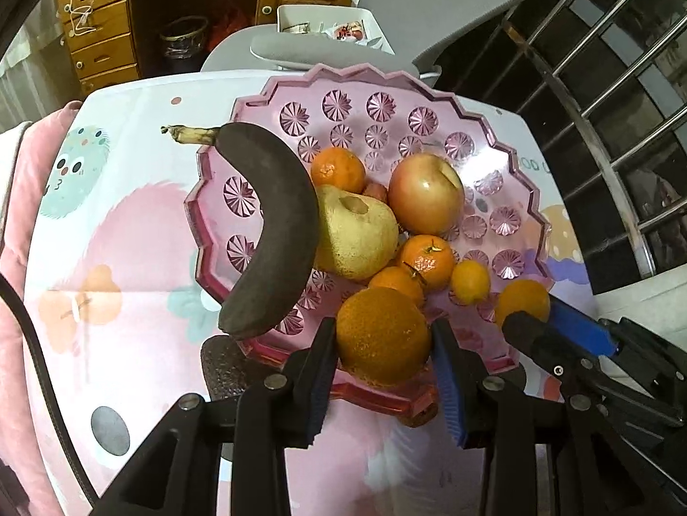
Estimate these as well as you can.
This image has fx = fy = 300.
I'd like the distance from the camera to the blackened banana at [271, 285]. I need it in centimeters.
12.8

Which is closer to where the photo was taken from, the yellow pear at [359, 228] or the red-yellow apple at [426, 193]?
yellow pear

Looking at the red-yellow apple at [426, 193], how wide is it? I need it in centimeters.
5.8

dist the red-yellow apple at [426, 193] to the yellow pear at [359, 228]? I need it in centimeters.
6.4

